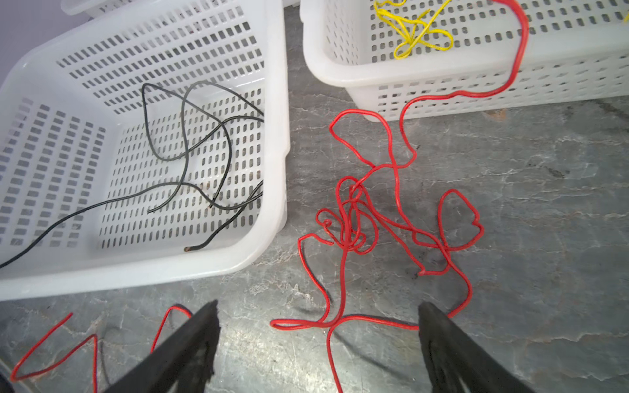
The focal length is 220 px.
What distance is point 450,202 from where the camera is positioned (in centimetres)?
19.8

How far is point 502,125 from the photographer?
20.6 centimetres

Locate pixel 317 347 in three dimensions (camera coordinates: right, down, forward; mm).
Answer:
(0, 129, 191)

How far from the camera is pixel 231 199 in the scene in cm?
24.9

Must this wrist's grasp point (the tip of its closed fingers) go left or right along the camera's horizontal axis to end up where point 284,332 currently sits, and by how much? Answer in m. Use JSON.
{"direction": "left", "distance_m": 0.029}

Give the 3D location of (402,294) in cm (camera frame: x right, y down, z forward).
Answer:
(7.1, 8.4, 18.6)

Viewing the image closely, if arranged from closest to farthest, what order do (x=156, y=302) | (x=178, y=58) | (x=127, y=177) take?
1. (x=156, y=302)
2. (x=178, y=58)
3. (x=127, y=177)

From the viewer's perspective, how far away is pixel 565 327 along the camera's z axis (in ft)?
0.511

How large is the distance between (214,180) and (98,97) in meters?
0.218

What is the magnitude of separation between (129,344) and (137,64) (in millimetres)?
306

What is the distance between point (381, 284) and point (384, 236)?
0.039 meters

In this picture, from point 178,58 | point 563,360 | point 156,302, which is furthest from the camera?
point 178,58

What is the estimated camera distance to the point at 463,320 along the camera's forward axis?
0.171 m

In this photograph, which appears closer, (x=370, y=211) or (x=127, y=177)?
(x=370, y=211)

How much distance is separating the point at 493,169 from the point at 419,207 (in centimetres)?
7.2

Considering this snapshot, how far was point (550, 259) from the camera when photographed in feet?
0.554

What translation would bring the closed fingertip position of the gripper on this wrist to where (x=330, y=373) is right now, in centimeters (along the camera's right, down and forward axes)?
(1.2, 9.3, 8.9)

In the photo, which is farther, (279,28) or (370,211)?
(370,211)

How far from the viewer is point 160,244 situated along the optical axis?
0.259m

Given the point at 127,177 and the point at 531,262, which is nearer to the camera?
the point at 531,262

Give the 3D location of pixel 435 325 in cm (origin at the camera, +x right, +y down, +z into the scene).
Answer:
(4.3, 4.7, 8.2)

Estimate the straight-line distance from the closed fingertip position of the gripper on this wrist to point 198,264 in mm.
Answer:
74

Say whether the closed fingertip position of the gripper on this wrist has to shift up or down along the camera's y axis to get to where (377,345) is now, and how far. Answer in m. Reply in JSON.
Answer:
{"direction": "down", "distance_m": 0.069}

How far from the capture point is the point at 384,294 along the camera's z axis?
0.190 metres

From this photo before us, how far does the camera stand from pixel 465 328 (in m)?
0.170

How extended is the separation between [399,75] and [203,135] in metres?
0.255

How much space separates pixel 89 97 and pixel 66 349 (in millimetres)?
298
